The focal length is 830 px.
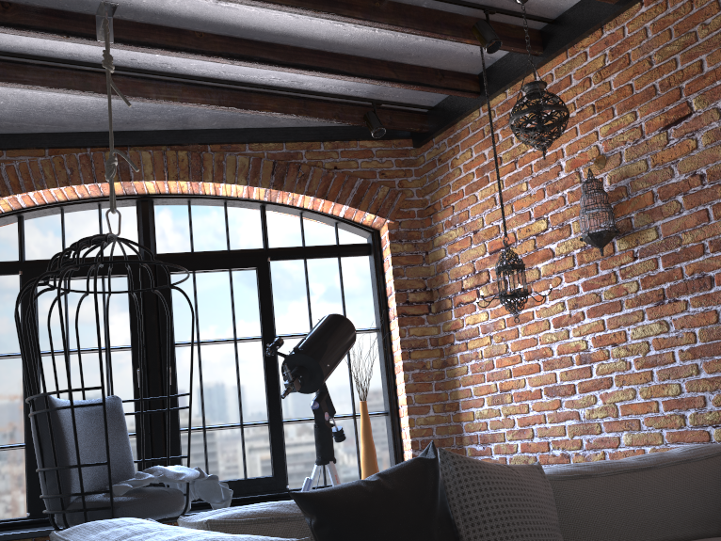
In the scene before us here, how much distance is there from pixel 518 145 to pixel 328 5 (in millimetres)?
1334

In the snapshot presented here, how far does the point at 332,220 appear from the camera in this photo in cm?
531

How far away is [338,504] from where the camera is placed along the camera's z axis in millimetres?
2006

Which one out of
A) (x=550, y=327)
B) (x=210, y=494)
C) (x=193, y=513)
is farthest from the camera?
(x=193, y=513)

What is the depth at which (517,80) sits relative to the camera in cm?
437

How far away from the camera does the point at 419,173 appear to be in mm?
5219

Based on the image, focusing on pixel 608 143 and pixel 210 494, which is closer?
pixel 210 494

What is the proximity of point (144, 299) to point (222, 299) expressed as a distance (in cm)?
3831

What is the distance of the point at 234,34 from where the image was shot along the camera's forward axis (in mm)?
3929

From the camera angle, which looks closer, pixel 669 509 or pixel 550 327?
pixel 669 509

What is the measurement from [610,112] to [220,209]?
40993mm

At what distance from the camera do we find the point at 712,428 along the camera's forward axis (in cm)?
332

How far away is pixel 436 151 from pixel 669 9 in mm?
1756

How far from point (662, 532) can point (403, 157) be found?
10.2 ft

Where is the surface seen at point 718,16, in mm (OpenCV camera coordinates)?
(1410, -999, 3352)

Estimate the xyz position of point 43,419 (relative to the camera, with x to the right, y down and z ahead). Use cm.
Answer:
(-118, 55, 308)

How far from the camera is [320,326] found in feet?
13.6

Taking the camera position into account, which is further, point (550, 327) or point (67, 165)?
point (67, 165)

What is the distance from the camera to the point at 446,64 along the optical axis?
14.7 feet

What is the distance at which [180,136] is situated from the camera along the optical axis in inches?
195

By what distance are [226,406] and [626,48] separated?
39495 millimetres

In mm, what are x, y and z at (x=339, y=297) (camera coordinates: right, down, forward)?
(-1101, 1424, 43307)

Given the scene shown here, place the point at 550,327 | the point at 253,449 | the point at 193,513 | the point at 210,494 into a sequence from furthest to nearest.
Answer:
the point at 253,449 > the point at 193,513 > the point at 550,327 > the point at 210,494
